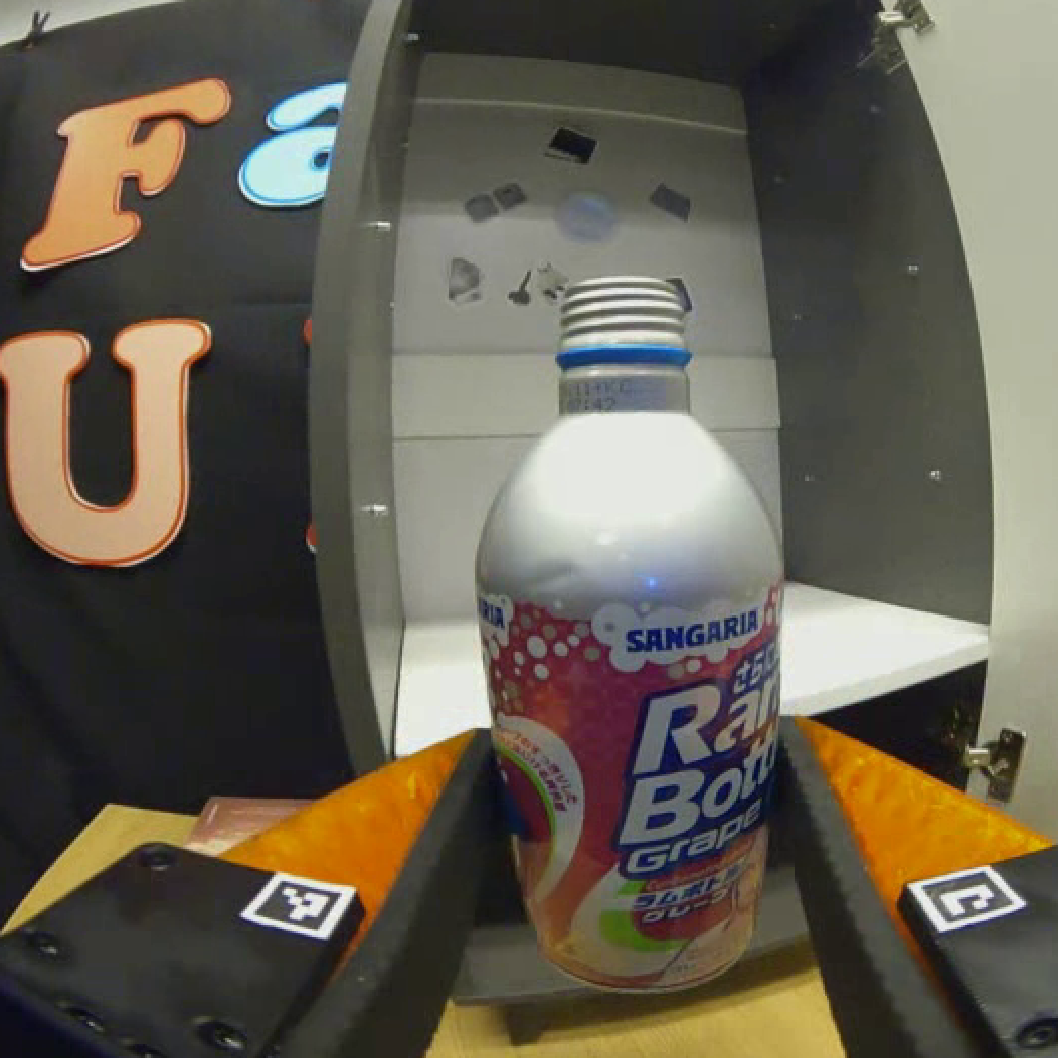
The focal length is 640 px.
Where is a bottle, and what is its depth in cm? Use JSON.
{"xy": [634, 674], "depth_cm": 9.6}
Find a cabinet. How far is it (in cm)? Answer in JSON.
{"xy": [594, 232], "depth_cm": 56.9}
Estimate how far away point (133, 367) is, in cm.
55.9
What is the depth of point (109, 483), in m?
0.55
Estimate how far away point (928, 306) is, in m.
0.41
